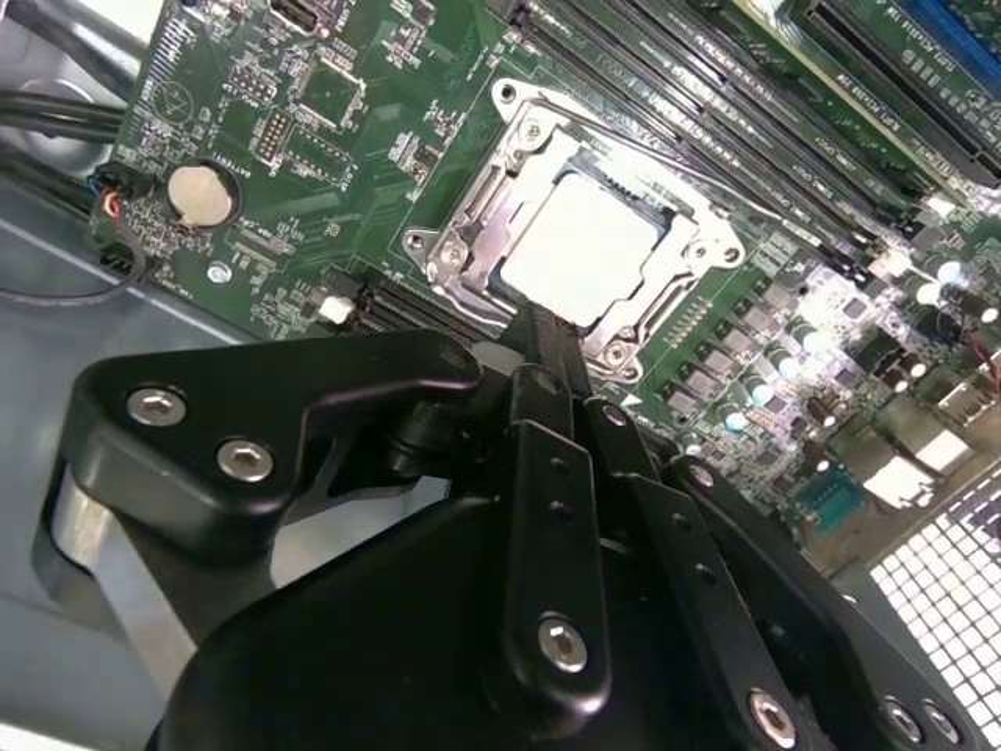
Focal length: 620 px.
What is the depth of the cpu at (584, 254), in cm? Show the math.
Real size ≈ 4.3 cm
Opposite edges: (534, 220), (634, 289)
Size in pixels = sqrt((634 - 534)^2 + (289 - 220)^2) = 121 px
Depth = focal length * real size / size in pixels = 620 * 4.3 / 121 = 22.0 cm
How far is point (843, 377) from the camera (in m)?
0.243
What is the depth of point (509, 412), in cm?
10.9
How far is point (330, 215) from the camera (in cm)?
20.9
